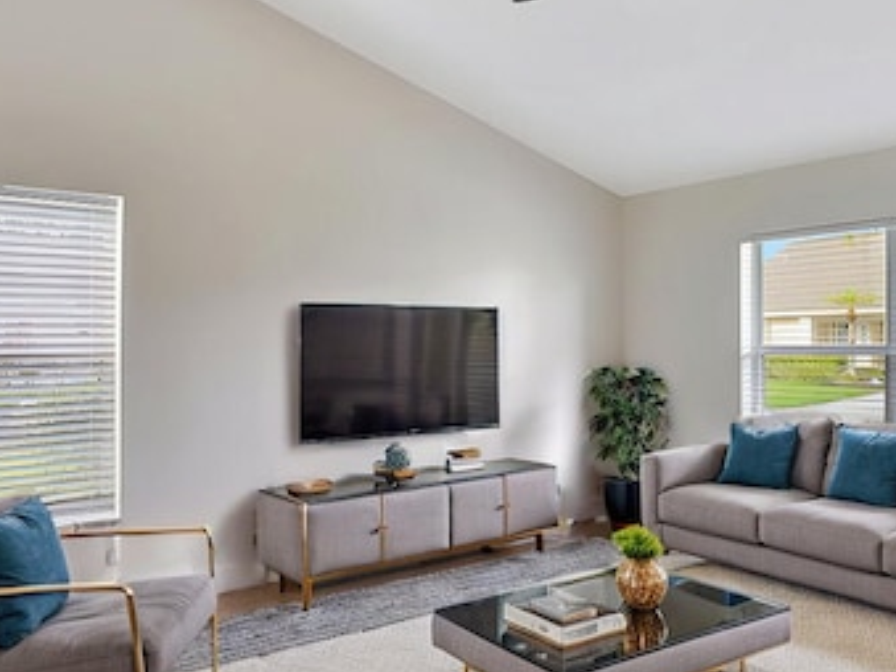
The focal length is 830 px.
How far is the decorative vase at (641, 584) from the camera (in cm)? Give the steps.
Opposite edges: (615, 584), (668, 584)
True span ≈ 20.3 cm
Apparent span = 668 − 615 = 53 px
Depth = focal length × true span / apparent span = 830 × 20.3 / 53 = 317.9 cm
